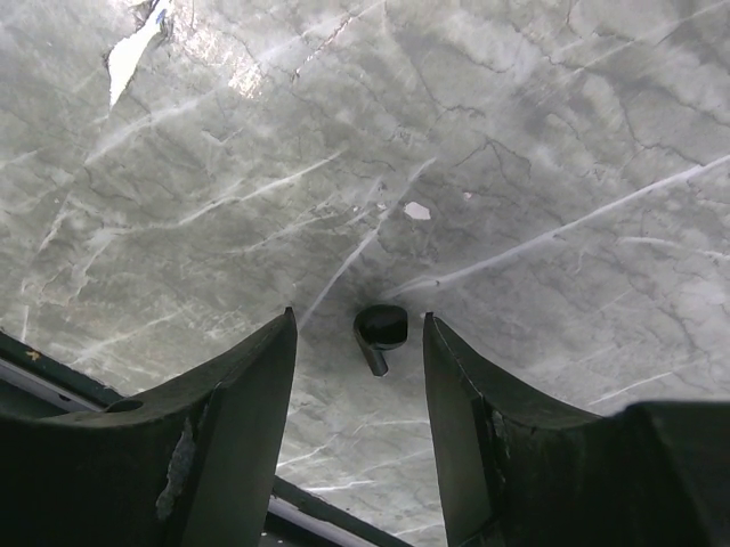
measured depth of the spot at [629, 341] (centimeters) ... 15.7
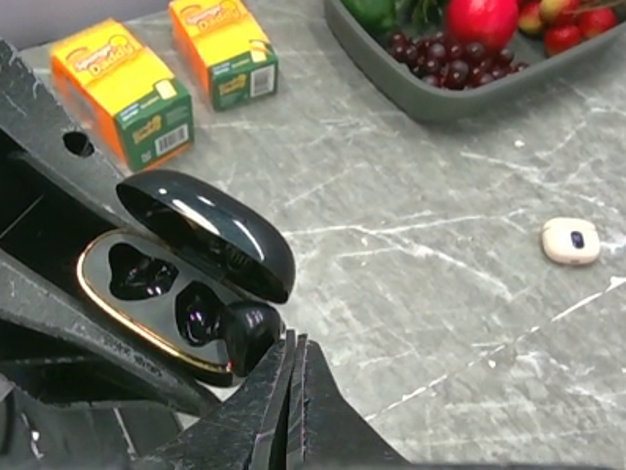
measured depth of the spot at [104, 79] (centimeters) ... 56.4
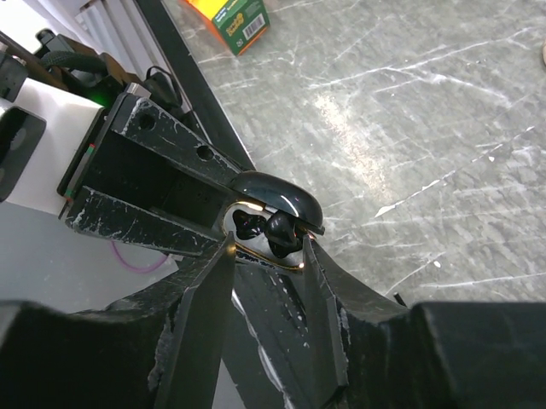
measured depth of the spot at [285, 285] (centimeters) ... 43.0
